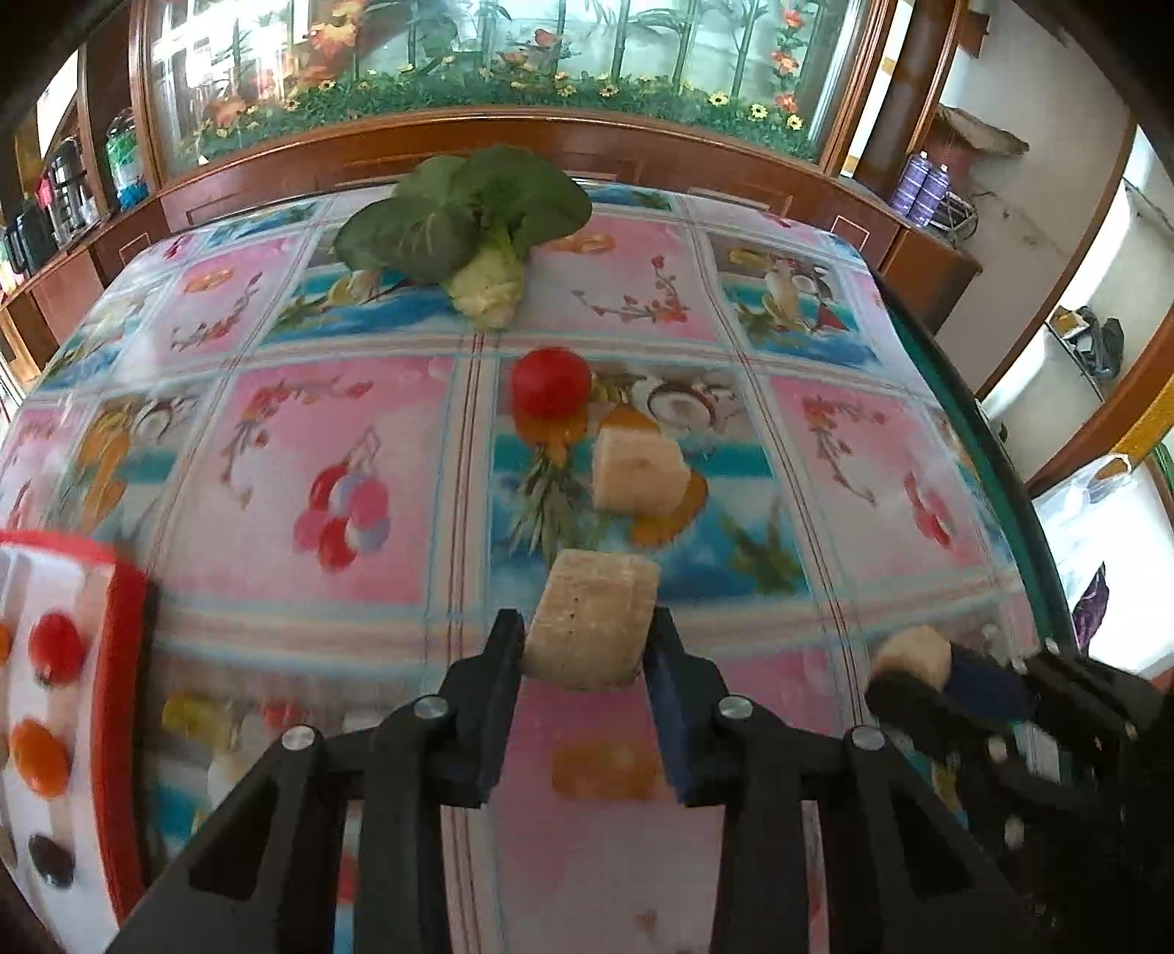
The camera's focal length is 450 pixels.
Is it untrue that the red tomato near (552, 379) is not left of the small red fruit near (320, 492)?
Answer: No
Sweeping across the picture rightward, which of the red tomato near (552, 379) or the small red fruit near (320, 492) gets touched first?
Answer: The small red fruit
